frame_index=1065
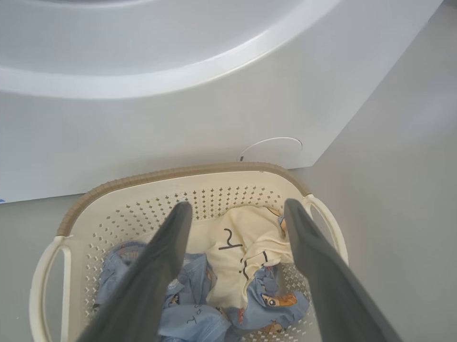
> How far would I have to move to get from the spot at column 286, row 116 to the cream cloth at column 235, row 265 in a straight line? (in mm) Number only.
210
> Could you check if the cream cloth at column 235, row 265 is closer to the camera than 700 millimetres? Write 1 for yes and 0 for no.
1
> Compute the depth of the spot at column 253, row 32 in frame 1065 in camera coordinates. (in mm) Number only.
201
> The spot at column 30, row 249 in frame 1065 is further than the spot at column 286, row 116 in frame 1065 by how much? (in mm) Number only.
58
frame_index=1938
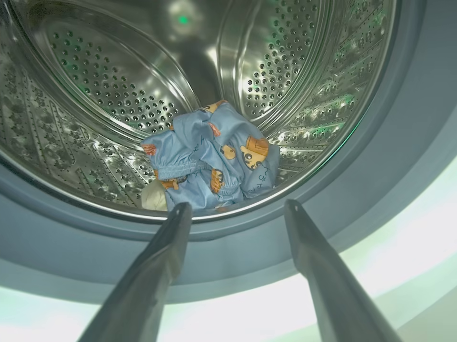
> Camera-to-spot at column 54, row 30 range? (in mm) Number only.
344
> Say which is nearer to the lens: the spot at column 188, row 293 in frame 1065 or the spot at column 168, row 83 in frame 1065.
spot at column 168, row 83 in frame 1065
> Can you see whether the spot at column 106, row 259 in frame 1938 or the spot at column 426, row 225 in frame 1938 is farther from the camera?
spot at column 106, row 259 in frame 1938
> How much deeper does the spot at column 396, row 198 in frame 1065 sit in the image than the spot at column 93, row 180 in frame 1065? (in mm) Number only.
113
